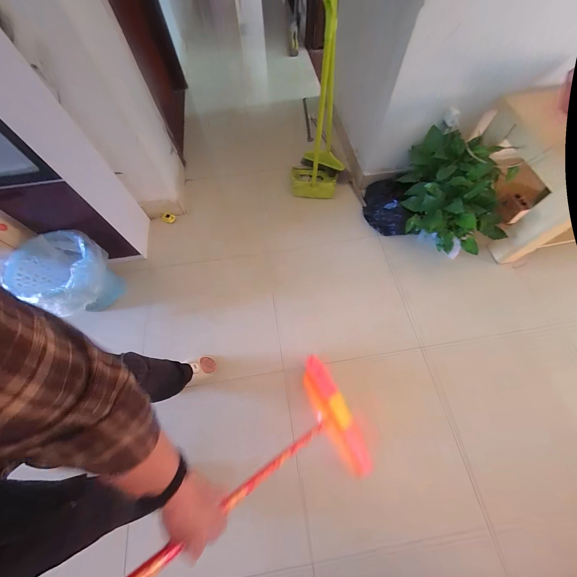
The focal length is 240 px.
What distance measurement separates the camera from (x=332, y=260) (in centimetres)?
128.6

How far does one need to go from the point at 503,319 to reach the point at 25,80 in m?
1.902

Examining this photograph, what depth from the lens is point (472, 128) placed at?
126.5 cm

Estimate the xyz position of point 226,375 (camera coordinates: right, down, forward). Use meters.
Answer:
(-0.260, 0.367, 1.029)

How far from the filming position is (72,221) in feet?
3.269

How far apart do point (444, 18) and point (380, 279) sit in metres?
0.985

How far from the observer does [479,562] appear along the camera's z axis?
77.3 cm

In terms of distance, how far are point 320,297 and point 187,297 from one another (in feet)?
2.376

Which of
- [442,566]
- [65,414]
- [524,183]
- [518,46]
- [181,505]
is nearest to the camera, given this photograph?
[65,414]

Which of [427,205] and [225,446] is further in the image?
[427,205]

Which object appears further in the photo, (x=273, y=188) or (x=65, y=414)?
(x=273, y=188)

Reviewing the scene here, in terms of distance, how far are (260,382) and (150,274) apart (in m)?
0.789

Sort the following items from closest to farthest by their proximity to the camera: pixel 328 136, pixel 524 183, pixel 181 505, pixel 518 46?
pixel 181 505, pixel 518 46, pixel 524 183, pixel 328 136

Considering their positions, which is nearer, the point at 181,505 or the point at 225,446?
the point at 181,505

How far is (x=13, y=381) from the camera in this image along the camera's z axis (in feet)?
0.555

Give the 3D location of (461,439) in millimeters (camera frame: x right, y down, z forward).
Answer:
(679, 591, 960)

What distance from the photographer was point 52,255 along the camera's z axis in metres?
1.031

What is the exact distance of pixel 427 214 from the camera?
1.094 meters

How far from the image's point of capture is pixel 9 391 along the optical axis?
0.550 ft

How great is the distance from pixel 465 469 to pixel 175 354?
49.25 inches

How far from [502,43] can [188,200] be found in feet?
5.033

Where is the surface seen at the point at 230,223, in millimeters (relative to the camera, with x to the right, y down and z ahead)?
(-340, -380, 1424)

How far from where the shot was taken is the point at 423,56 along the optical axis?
3.284ft
